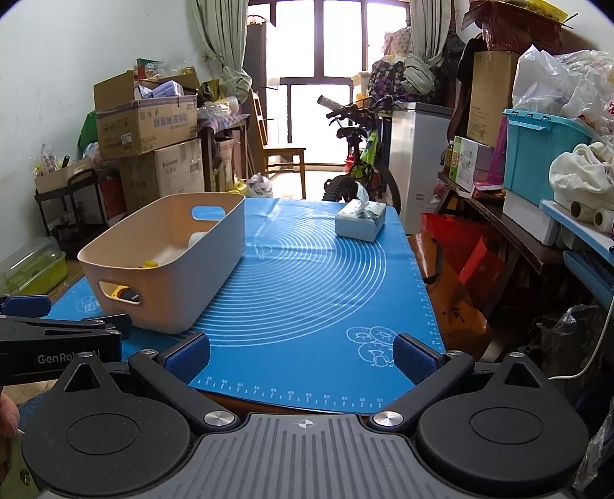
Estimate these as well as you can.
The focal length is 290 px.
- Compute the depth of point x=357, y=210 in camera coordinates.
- 0.603 m
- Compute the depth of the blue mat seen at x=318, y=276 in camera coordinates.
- 0.495 m
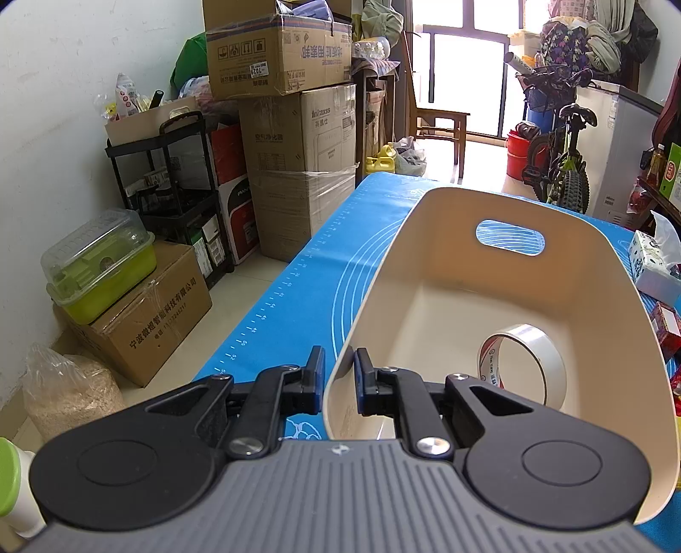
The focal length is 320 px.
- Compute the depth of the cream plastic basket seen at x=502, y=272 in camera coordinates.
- 0.324 m
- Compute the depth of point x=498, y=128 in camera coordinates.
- 2.618 m
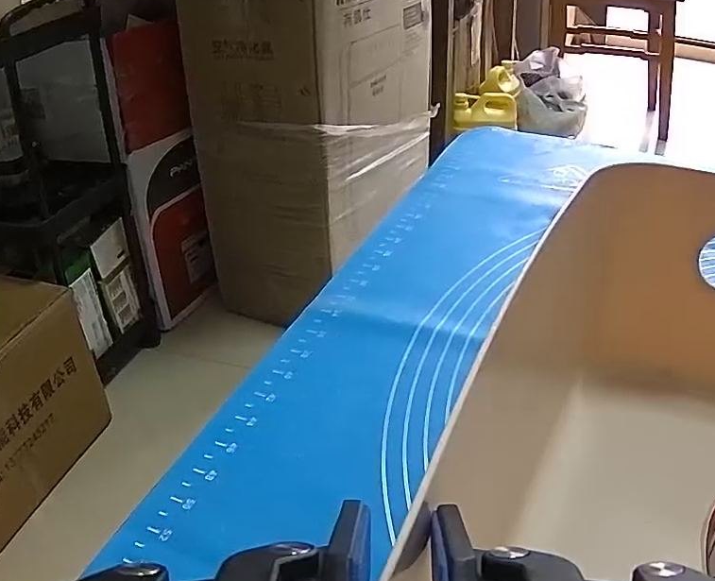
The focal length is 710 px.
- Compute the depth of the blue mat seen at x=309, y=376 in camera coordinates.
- 0.374 m
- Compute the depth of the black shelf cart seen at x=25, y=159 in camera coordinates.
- 0.872 m
